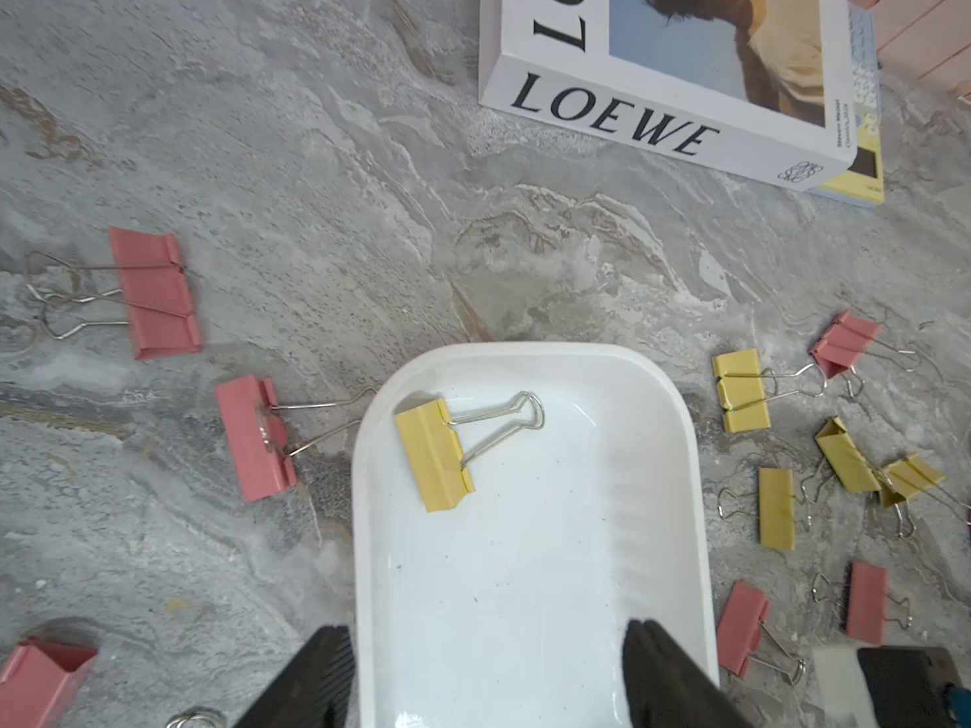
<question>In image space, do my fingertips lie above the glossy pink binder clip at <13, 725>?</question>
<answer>Yes.</answer>
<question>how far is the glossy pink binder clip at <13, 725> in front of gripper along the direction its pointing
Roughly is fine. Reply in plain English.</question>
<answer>The glossy pink binder clip at <13, 725> is 0.03 meters ahead.</answer>
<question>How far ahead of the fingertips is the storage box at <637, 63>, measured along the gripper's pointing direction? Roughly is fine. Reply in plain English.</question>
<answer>Looks like 0.24 meters.</answer>
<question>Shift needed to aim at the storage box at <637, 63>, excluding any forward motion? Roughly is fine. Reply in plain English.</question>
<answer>Adjust 0.09 meters to the right and 0.13 meters up.</answer>
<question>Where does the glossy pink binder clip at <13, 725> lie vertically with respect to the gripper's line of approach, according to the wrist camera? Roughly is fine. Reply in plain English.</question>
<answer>It's 0.09 meters down.</answer>
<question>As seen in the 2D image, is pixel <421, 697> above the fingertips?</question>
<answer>No.</answer>
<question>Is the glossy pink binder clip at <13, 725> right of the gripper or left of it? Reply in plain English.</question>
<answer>I'd say left.</answer>
